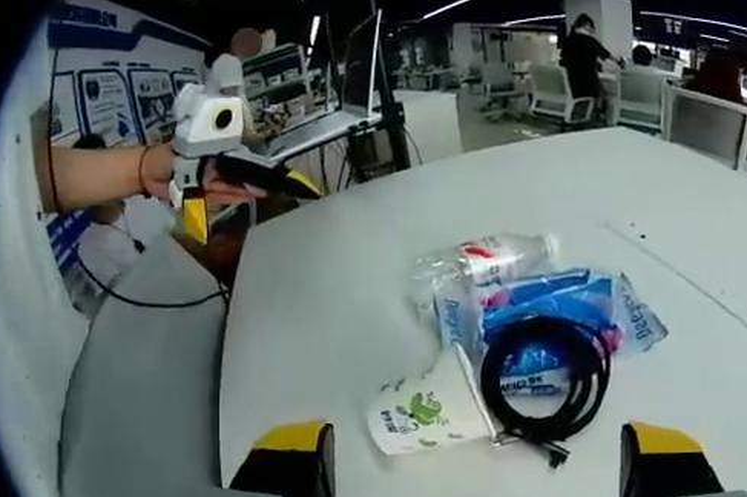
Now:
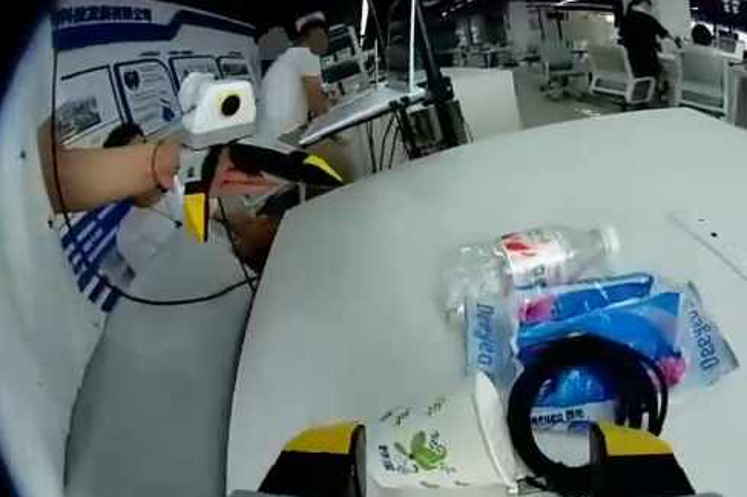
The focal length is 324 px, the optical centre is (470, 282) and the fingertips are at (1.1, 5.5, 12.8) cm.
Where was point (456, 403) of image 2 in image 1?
[445, 367]
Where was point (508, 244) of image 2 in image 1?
[468, 249]
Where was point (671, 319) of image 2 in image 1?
[606, 300]
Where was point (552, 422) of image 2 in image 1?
[518, 388]
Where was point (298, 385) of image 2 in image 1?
[283, 380]
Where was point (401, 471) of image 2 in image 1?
[402, 431]
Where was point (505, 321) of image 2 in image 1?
[470, 311]
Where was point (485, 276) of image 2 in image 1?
[449, 277]
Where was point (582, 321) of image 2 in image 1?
[534, 305]
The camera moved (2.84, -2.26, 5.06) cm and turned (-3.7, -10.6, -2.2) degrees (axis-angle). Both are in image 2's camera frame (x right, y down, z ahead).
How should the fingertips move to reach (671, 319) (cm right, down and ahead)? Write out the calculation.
Same point in image 1: (606, 300)
Lens distortion: too large to triangulate
Depth ~ 20.3 cm
Right of the camera ~ 14.6 cm
Down from the camera ~ 2.8 cm
From the fingertips = (right, down, depth) - fingertips = (14.6, 2.8, 20.3) - (1.1, 5.5, 12.8) = (13.5, -2.7, 7.5) cm
Between the fingers? no
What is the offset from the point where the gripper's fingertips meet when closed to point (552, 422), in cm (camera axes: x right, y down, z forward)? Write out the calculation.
Same point in image 1: (518, 388)
Lens distortion: too large to triangulate
Depth ~ 20.4 cm
Right of the camera ~ 5.7 cm
Down from the camera ~ 9.7 cm
From the fingertips = (right, down, depth) - fingertips = (5.7, 9.7, 20.4) - (1.1, 5.5, 12.8) = (4.6, 4.2, 7.6) cm
Between the fingers? no
